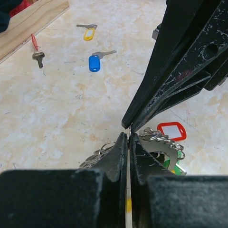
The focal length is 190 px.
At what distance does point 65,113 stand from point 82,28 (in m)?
0.269

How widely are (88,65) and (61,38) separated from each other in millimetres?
125

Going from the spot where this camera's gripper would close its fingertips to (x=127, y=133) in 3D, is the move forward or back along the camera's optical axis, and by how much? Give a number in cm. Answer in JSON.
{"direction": "forward", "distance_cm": 13.1}

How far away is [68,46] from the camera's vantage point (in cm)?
42.2

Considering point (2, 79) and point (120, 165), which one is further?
point (2, 79)

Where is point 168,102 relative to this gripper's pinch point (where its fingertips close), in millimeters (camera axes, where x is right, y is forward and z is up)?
(35, 10, 29)

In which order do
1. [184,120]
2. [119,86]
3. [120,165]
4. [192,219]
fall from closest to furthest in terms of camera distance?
1. [192,219]
2. [120,165]
3. [184,120]
4. [119,86]

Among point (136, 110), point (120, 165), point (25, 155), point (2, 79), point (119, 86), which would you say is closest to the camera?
point (120, 165)

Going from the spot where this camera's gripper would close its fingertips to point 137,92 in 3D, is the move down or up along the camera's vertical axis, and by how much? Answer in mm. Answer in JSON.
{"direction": "up", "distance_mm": 35}

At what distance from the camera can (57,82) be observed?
0.353 m

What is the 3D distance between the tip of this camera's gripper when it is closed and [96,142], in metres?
0.132

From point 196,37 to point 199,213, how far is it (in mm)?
102

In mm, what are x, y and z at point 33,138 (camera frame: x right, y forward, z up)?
(-119, 283, -37)

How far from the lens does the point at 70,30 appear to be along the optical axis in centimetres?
46.7

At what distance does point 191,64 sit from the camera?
0.110m

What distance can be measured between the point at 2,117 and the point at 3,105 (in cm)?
2.7

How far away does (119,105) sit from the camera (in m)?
0.314

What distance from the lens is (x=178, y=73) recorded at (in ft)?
0.380

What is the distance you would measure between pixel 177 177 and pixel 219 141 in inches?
10.76

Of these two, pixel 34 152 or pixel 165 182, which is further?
pixel 34 152

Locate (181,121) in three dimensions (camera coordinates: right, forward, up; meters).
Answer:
(0.107, 0.287, -0.012)

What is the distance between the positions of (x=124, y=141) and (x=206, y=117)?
0.717 ft

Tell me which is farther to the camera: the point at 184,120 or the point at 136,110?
the point at 184,120

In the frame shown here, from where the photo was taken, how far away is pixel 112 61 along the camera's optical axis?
0.385m

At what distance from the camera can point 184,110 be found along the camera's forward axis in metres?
0.301

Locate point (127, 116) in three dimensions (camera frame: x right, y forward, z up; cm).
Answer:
(1.1, 14.1, -0.2)

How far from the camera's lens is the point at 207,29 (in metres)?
0.097
